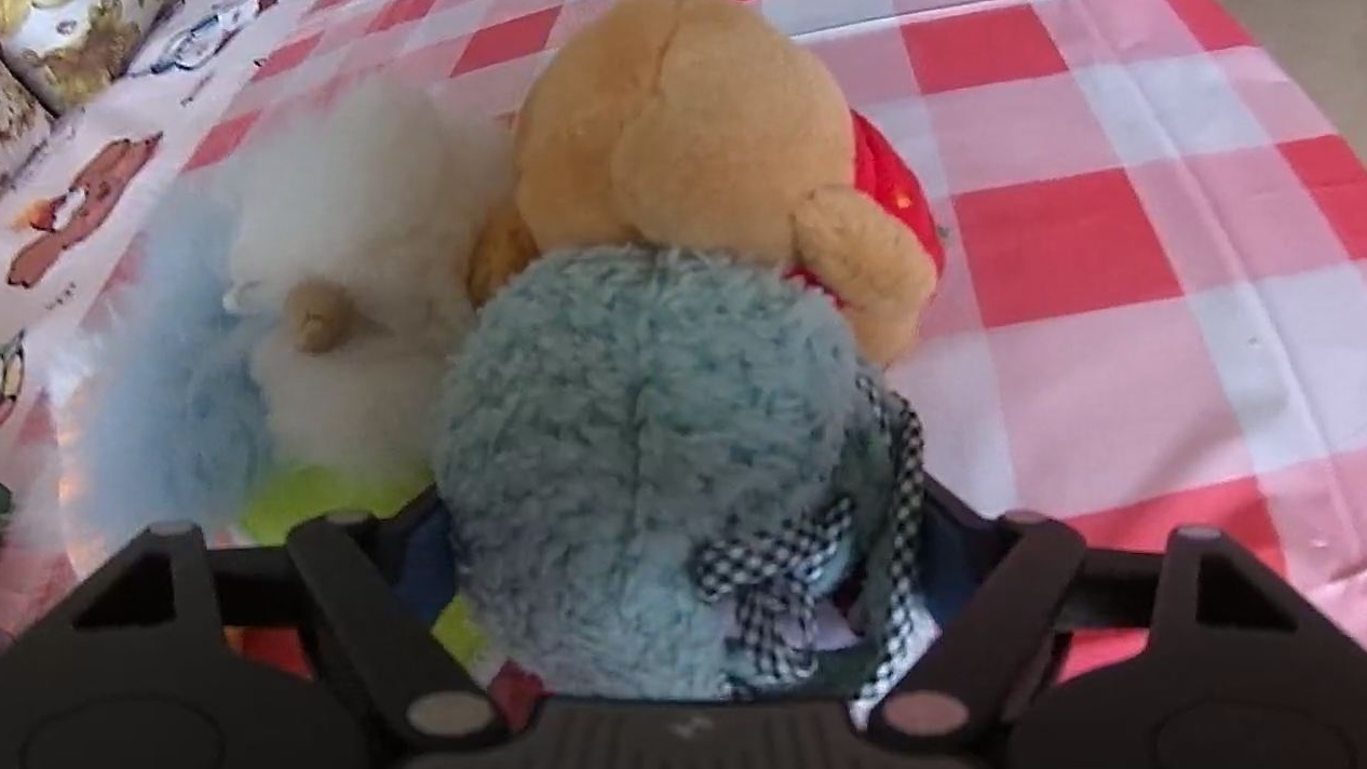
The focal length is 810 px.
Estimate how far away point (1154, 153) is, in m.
0.20
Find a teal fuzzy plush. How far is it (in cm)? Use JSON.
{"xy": [643, 406], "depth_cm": 9.9}
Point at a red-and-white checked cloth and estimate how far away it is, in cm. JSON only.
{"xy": [1182, 313], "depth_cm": 16.0}
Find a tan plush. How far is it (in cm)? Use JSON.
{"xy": [679, 123], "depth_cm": 11.9}
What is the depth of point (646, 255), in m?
0.11
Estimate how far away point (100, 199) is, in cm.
72.5
